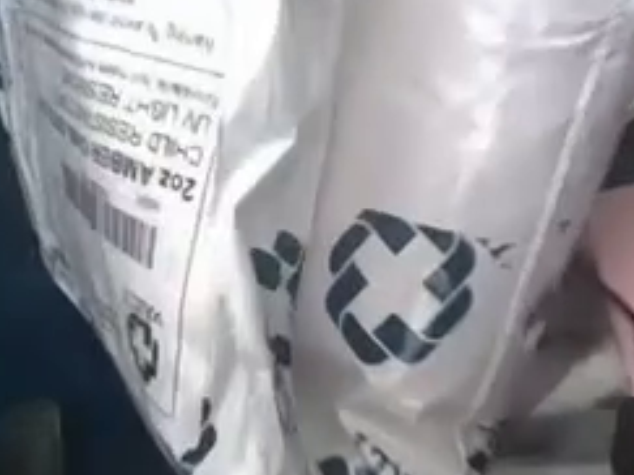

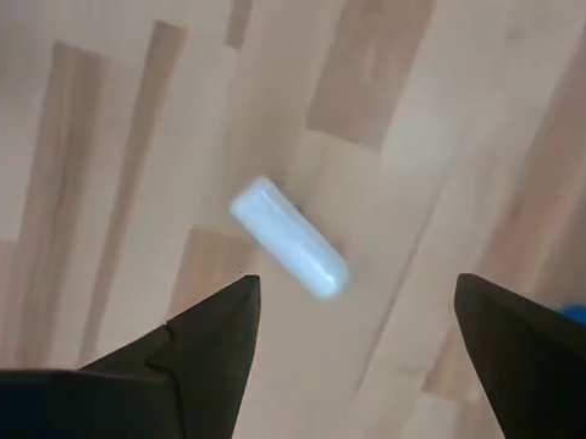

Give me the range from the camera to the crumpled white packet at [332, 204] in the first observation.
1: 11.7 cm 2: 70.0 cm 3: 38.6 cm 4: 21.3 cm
1
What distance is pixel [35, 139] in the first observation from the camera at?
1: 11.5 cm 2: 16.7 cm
2
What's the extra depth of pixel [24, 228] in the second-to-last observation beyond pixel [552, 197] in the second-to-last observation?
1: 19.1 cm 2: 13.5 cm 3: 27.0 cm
2
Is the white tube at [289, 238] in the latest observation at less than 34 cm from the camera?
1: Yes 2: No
1
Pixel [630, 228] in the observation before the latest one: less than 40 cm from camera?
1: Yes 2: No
1
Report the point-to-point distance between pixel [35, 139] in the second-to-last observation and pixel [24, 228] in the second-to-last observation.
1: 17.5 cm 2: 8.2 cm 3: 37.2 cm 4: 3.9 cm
2
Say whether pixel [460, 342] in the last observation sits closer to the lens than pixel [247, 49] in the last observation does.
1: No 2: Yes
1
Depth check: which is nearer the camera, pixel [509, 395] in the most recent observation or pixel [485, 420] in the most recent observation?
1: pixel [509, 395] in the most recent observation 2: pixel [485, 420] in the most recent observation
1
